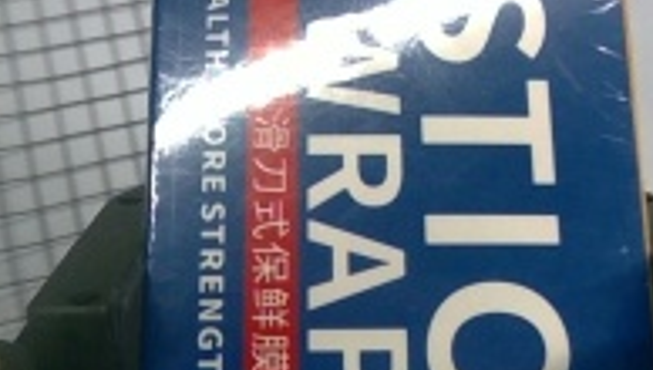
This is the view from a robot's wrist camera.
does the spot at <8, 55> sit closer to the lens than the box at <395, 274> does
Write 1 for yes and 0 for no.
0
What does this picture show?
A close-up of a blue box with large white lettering turned sideways and a red stripe, in front of a wire grid.
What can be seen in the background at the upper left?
A dark wire grid is seen against a pale grey background.
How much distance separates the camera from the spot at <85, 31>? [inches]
11.8in
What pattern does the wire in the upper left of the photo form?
A criss-cross grid
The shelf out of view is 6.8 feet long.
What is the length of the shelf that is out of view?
6.8 feet
